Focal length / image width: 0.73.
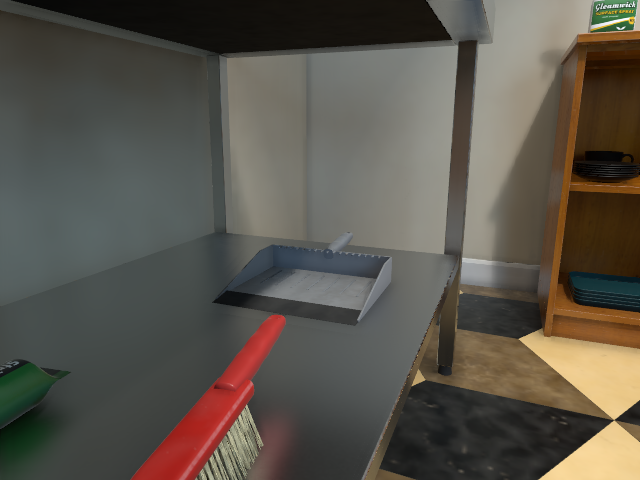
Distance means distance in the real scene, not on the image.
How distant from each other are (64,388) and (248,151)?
42.93 inches

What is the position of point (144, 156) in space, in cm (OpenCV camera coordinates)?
(-40.0, -19.0, 108.2)

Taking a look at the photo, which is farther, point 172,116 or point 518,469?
point 172,116

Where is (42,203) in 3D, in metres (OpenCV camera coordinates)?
(-0.500, -0.066, 0.855)

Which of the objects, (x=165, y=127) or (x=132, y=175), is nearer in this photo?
(x=132, y=175)

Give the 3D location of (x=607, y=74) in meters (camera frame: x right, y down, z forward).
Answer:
(0.902, -0.519, 1.488)

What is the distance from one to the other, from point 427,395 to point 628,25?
3.499ft

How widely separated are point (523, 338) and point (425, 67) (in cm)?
98.6

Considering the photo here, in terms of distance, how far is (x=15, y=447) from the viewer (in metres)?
0.419

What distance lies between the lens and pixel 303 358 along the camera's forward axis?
583 millimetres

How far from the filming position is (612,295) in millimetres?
1307

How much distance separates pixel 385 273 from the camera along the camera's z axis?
0.824 metres

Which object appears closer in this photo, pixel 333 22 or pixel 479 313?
pixel 333 22

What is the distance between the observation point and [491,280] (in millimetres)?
1760

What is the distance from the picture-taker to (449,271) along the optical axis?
94.0 centimetres

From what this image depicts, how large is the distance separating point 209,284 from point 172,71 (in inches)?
23.12

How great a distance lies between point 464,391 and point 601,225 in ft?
2.927

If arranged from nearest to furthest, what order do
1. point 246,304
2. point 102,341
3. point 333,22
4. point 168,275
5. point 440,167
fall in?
point 102,341, point 246,304, point 333,22, point 168,275, point 440,167

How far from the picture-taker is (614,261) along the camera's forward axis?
5.222ft

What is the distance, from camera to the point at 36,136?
83.2 cm

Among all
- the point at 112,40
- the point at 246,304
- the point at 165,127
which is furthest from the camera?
the point at 165,127

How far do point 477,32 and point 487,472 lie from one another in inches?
31.08

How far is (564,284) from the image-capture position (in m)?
1.529
